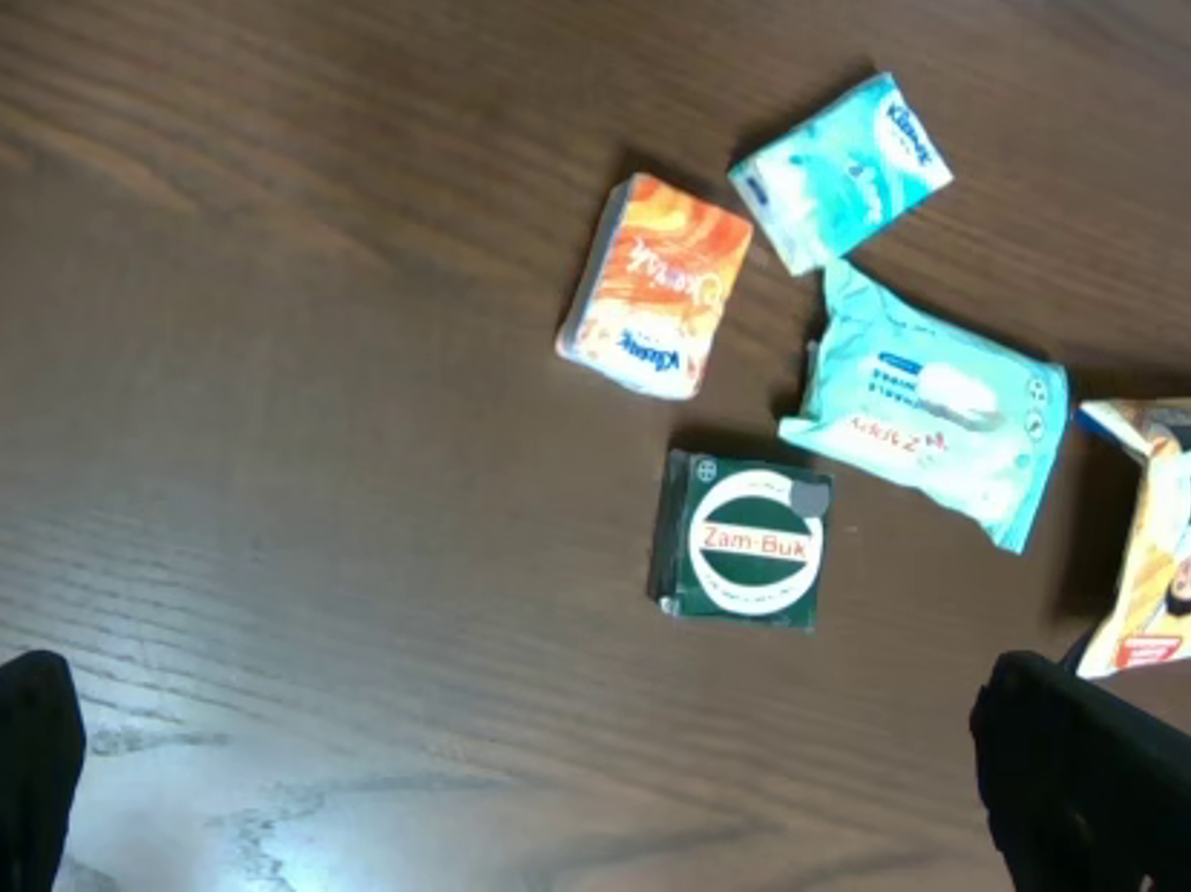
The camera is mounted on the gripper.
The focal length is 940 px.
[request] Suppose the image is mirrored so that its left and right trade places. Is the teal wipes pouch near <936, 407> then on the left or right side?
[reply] left
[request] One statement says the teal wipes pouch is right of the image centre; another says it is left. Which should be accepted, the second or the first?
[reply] the first
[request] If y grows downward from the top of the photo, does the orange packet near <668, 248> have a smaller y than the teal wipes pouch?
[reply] yes
